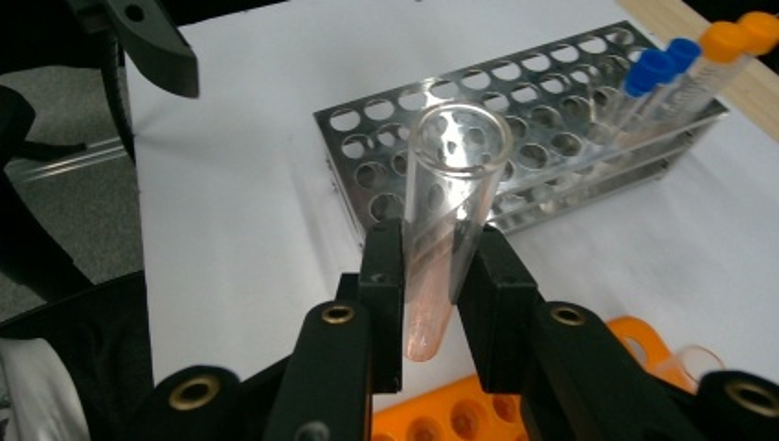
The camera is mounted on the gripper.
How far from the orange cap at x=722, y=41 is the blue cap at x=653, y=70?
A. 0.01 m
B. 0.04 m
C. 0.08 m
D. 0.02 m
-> B. 0.04 m
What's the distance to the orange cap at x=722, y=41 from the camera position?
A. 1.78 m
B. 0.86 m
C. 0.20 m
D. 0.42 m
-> C. 0.20 m
